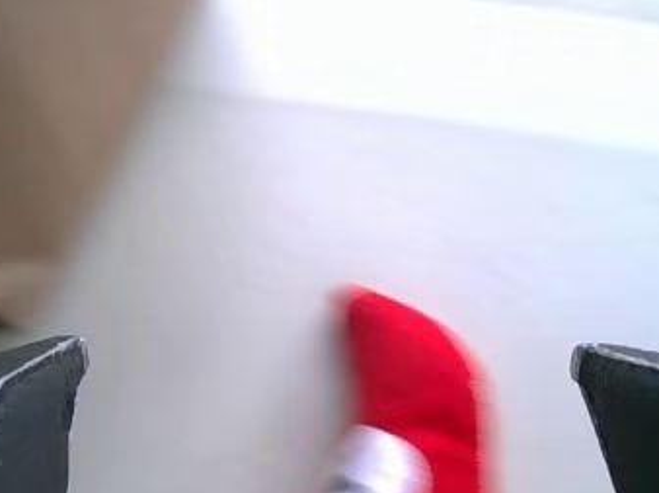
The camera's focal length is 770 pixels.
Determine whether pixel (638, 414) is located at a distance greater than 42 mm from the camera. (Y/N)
Y

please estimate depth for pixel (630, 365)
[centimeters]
about 9.4 cm

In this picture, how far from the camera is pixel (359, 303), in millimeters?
about 189 mm

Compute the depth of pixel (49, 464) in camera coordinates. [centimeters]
about 8.4 cm

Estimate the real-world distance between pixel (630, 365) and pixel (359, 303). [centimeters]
about 9.9 cm

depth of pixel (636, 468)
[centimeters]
about 9.2 cm

